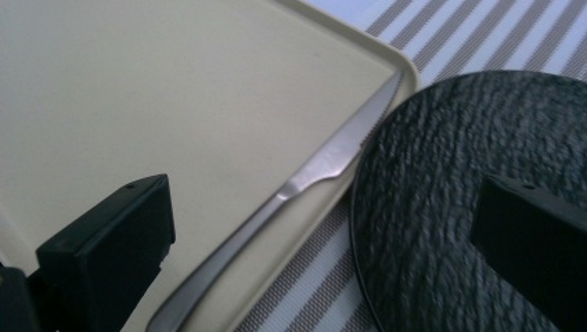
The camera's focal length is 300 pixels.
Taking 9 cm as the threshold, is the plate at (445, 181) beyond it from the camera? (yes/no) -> Yes
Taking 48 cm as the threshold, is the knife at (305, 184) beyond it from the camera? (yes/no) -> No
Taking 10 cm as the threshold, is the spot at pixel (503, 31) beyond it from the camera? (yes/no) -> Yes
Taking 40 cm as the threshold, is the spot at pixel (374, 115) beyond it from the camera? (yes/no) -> No
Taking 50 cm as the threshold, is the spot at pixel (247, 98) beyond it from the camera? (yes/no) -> No
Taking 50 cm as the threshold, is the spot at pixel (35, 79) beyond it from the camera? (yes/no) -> No
